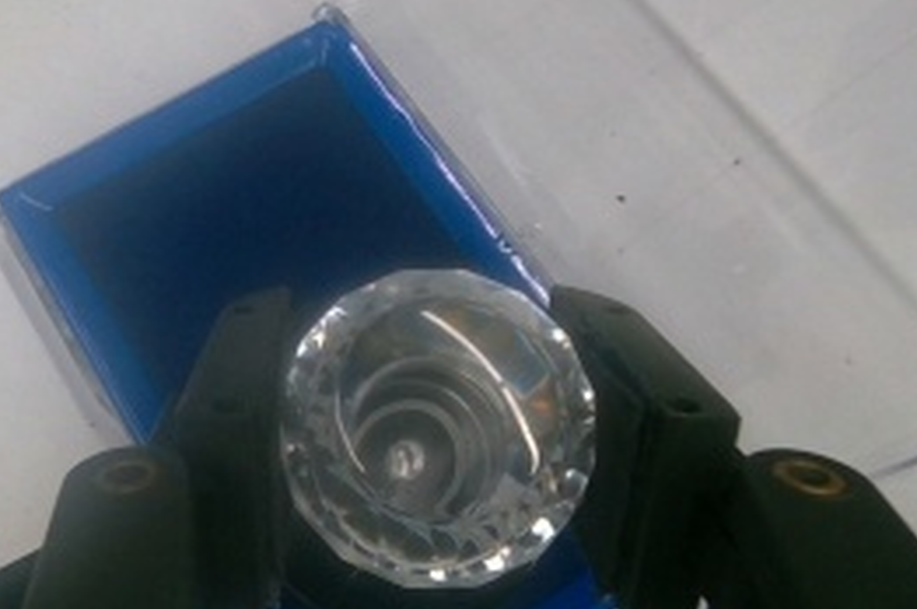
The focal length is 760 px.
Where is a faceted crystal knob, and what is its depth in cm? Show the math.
Position in the image: (435, 379)
Edge pixels: (437, 271), (437, 586)
Size in pixels = 586 - 271 = 315 px
True size: about 3.5 cm
Distance from the camera = focal length * true size / size in pixels = 760 * 3.5 / 315 = 8.4 cm
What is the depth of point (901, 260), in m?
0.17
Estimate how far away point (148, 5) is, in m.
0.19
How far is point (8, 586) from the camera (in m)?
0.07
